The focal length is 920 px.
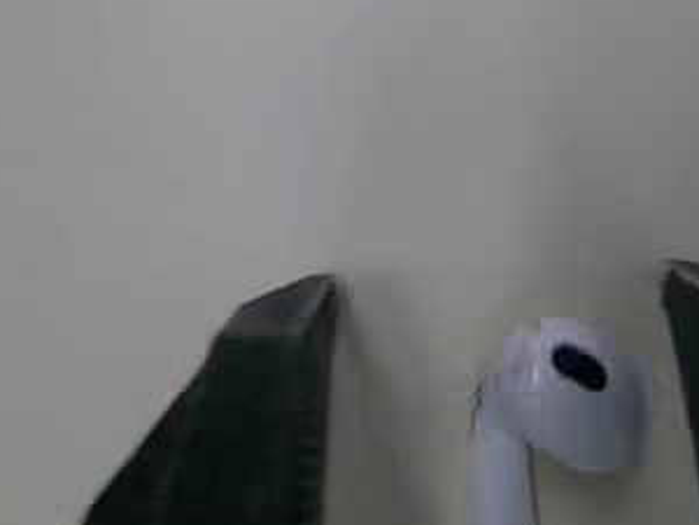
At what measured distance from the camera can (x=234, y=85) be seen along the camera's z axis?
0.361 feet

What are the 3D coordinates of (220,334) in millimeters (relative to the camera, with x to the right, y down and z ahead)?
(-12, 6, 85)

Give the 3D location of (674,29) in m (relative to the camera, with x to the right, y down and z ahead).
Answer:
(0.037, -0.026, 0.099)

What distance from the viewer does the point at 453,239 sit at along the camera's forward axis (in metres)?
0.11

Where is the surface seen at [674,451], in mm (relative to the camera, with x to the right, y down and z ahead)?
(37, 21, 101)

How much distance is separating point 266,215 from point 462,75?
29 millimetres

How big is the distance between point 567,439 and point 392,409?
21 millimetres

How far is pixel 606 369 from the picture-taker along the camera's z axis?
10.1cm

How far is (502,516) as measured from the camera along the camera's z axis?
103 millimetres

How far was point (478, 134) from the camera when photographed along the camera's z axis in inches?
4.13

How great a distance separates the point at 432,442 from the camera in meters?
0.11

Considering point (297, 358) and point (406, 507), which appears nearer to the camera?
point (297, 358)

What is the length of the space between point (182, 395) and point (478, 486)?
0.138 feet

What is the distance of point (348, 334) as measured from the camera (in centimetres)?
11.0

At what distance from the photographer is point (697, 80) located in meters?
0.10

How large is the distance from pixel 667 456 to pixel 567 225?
2.8 cm

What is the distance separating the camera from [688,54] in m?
0.10

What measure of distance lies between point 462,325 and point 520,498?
2.0cm
